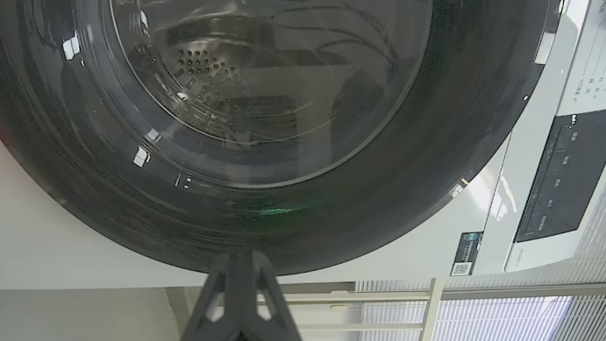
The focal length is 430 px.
Okay, how far behind the surface at (26, 132) does the surface at (140, 110) sit? A rough figure will do.
Answer:
64 mm
At what distance from the camera does the door at (502, 46) appear? A rough figure will do.
Answer:
351 mm
Which is the far one, the surface at (450, 213) or the surface at (360, 85)?
Answer:
the surface at (450, 213)
